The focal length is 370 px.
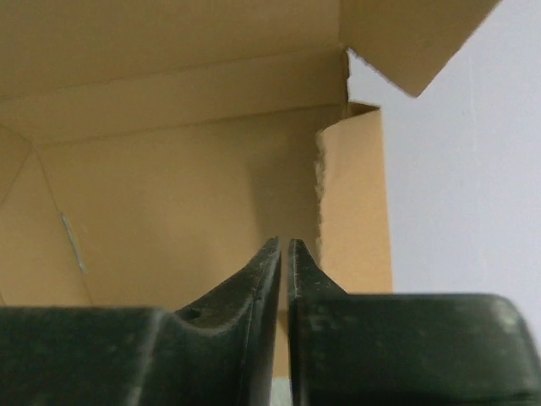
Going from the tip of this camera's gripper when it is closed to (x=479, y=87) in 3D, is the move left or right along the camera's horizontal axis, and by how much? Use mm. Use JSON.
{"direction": "right", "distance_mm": 236}

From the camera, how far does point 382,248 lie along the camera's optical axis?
0.748 ft

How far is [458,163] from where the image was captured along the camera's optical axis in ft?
1.455

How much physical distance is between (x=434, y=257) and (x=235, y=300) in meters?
0.484

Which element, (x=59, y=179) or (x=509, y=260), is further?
(x=509, y=260)

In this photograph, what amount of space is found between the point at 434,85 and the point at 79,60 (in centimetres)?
38.2

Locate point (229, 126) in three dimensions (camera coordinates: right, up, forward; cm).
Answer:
(-3.2, 6.0, 29.1)

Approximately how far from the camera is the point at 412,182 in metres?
0.486

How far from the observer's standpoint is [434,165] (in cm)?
46.2

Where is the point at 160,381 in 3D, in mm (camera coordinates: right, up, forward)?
(-9, -15, 32)

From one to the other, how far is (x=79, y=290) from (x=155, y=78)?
224 millimetres

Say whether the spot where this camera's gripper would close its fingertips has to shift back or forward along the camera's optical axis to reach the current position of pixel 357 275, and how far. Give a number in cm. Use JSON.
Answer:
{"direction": "forward", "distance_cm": 7.4}

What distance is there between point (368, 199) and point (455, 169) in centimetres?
29.2

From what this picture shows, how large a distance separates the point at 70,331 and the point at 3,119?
31.5 centimetres

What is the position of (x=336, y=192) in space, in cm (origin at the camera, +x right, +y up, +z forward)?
(3.8, 0.6, 20.8)

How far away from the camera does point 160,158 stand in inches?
12.13

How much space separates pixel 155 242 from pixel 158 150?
0.084m

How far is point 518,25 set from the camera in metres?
0.365

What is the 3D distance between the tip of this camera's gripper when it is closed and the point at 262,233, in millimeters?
170

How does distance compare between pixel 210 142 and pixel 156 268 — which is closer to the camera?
pixel 210 142

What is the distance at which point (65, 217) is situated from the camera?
0.339 metres

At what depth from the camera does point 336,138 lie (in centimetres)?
20.4

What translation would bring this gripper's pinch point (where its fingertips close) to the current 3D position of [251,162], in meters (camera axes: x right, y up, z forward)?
(-0.021, 0.050, 0.150)

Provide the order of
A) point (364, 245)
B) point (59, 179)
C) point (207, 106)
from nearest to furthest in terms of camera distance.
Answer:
point (364, 245) → point (207, 106) → point (59, 179)

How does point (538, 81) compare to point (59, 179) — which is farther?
point (538, 81)

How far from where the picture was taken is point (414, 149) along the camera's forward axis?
1.544 ft

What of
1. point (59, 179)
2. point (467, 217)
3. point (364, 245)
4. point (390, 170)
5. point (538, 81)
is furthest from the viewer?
point (390, 170)
